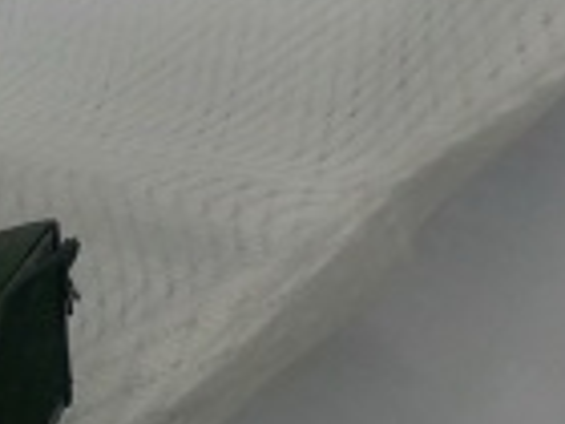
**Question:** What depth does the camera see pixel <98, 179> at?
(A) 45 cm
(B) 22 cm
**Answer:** B

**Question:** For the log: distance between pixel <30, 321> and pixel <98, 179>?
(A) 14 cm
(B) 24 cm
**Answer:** A

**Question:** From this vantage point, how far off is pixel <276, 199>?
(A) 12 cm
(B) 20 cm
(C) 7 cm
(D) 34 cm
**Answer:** B

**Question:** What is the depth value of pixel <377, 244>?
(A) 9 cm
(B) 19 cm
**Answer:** B

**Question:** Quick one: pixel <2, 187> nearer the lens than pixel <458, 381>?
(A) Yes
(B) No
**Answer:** B

